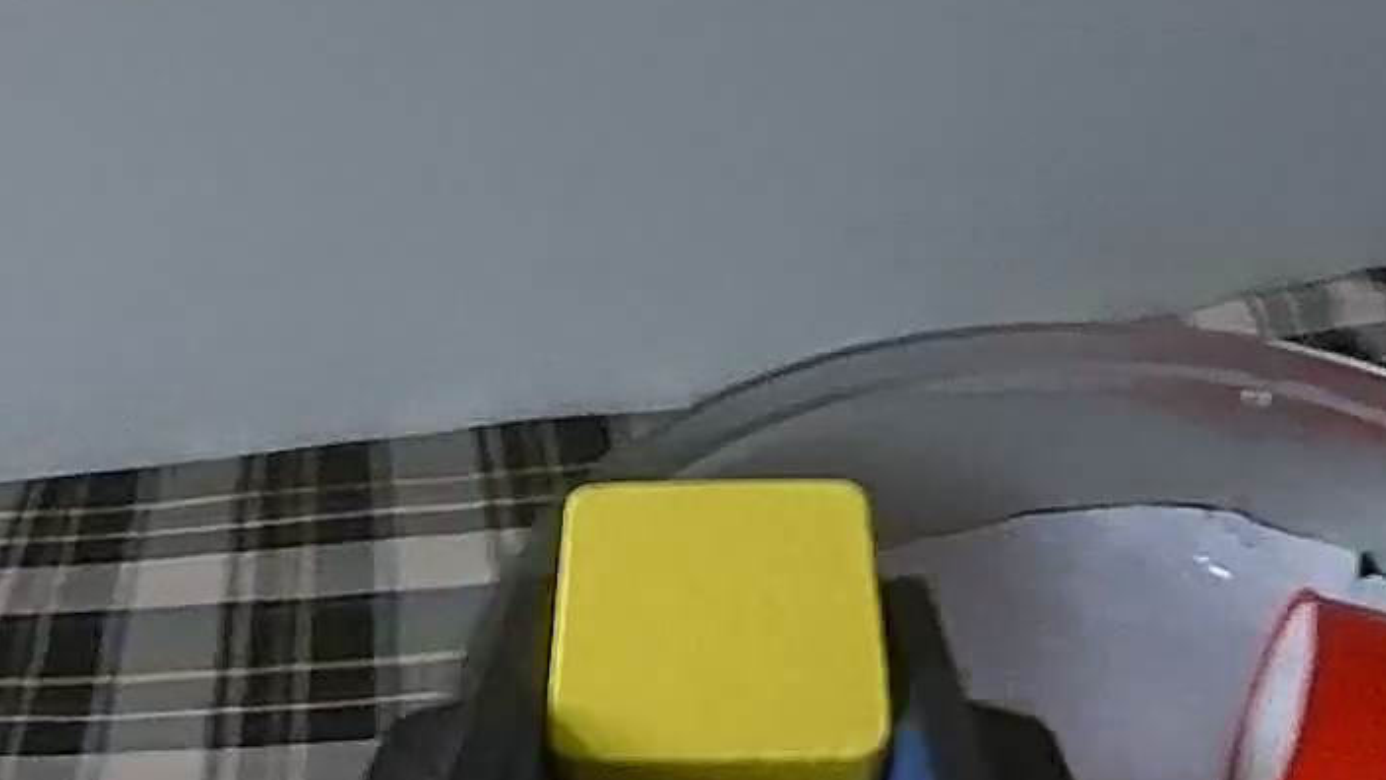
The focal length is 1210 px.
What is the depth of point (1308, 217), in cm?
41.7
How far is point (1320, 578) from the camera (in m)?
0.273
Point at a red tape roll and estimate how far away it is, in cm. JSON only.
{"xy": [1337, 704], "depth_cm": 17.9}
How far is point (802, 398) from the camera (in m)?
0.257
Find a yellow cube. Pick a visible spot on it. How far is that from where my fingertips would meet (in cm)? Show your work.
Where the fingertips would meet: pixel (715, 627), depth ≈ 13.1 cm
Yellow cube: pixel (713, 686), depth ≈ 9.7 cm
Ahead = object depth - fingertip depth = 9.7 - 13.1 = -3.4 cm
Right of the fingertips ≈ 0.0 cm
Down from the fingertips ≈ -0.4 cm
Distance = √(ahead² + right² + down²) = √((-3.4)² + 0.0² + (-0.4)²) = 3.4 cm
